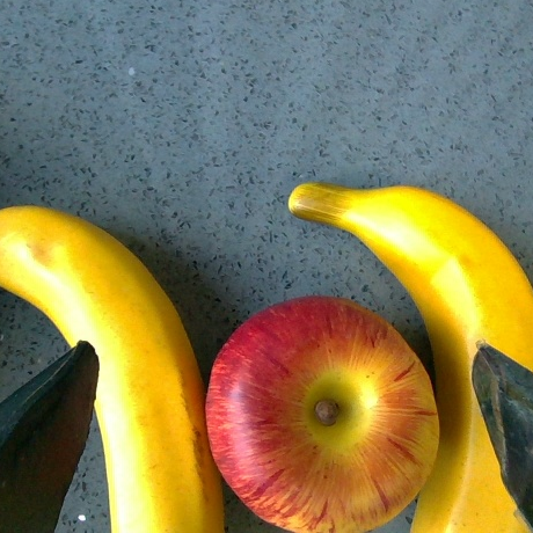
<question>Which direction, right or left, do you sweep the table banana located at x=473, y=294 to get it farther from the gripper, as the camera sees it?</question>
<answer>right</answer>
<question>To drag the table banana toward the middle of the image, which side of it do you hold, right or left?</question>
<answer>left</answer>
